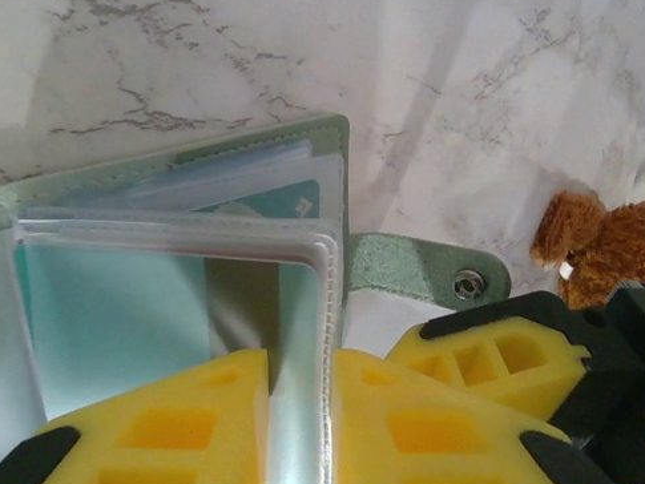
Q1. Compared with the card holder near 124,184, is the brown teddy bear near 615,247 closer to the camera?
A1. No

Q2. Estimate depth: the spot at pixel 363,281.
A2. 17 centimetres

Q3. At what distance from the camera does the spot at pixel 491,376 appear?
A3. 13 centimetres

